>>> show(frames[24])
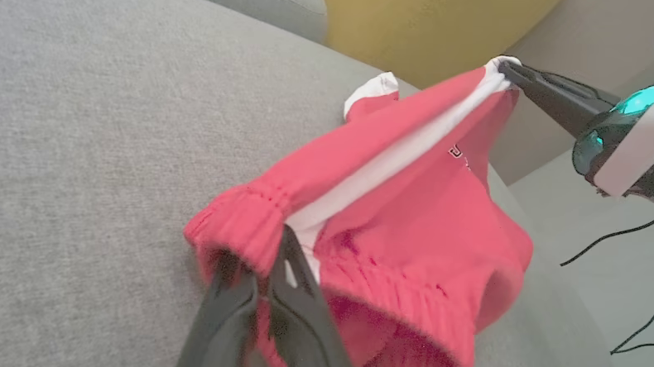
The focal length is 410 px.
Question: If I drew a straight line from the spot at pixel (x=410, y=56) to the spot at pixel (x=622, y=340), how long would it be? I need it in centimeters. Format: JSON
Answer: {"value_cm": 73.7}

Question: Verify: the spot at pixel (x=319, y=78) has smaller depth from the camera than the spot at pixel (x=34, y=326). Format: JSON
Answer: {"value": false}

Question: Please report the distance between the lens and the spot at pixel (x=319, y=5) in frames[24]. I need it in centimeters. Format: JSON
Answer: {"value_cm": 66.6}

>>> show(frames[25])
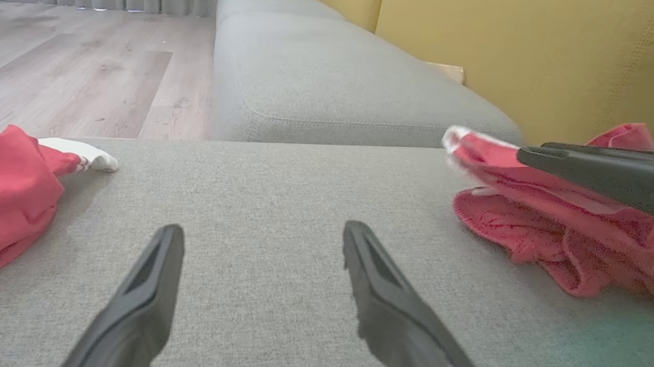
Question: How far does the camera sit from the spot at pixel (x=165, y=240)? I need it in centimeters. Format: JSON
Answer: {"value_cm": 9.2}

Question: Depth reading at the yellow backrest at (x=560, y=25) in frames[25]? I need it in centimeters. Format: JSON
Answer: {"value_cm": 83.1}

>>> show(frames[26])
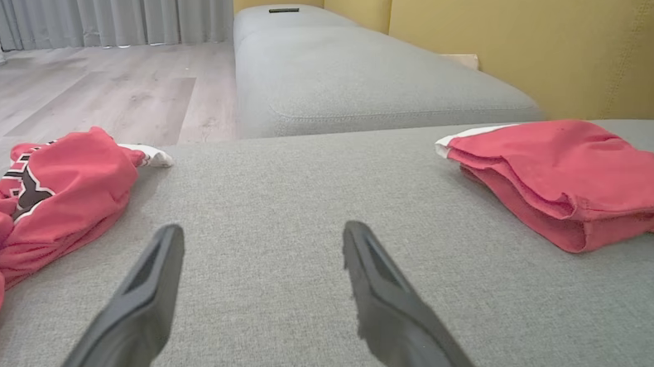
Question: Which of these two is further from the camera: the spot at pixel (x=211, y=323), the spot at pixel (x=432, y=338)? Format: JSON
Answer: {"value": "spot at pixel (x=211, y=323)"}

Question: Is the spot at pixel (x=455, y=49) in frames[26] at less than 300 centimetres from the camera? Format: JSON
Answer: {"value": true}

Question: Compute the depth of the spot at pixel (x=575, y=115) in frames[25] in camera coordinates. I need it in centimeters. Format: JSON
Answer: {"value_cm": 79.0}

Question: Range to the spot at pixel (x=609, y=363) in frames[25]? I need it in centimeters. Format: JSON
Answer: {"value_cm": 26.5}

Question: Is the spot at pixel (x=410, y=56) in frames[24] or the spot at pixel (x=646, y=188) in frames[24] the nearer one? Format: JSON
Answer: {"value": "spot at pixel (x=646, y=188) in frames[24]"}

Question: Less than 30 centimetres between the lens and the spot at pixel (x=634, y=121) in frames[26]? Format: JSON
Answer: {"value": false}

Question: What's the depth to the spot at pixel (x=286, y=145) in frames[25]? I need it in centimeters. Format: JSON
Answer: {"value_cm": 48.8}

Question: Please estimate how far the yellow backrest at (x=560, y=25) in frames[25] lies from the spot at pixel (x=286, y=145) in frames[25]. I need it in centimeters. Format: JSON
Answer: {"value_cm": 64.2}

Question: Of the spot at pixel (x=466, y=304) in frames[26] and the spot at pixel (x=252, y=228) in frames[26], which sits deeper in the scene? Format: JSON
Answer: {"value": "spot at pixel (x=252, y=228) in frames[26]"}

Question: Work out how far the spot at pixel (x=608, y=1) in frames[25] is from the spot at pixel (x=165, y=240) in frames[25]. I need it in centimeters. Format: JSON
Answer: {"value_cm": 88.3}

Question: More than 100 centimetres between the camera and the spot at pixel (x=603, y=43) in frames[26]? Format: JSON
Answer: {"value": false}

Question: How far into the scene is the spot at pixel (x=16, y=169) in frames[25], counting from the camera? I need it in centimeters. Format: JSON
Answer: {"value_cm": 22.3}

